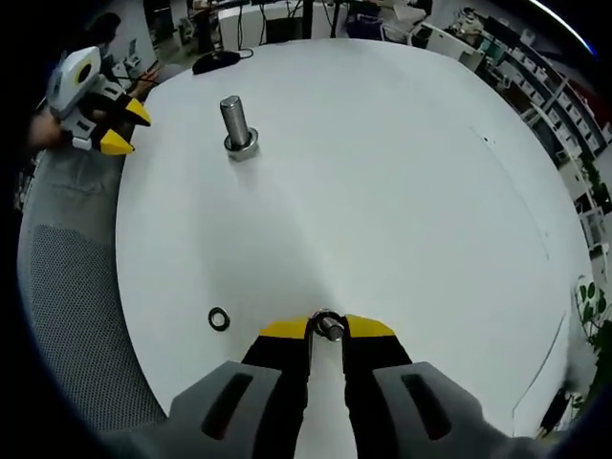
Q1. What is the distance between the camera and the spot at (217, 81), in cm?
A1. 26.6 cm

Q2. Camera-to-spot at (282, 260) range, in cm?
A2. 15.7 cm

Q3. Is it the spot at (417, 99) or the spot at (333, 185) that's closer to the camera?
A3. the spot at (333, 185)

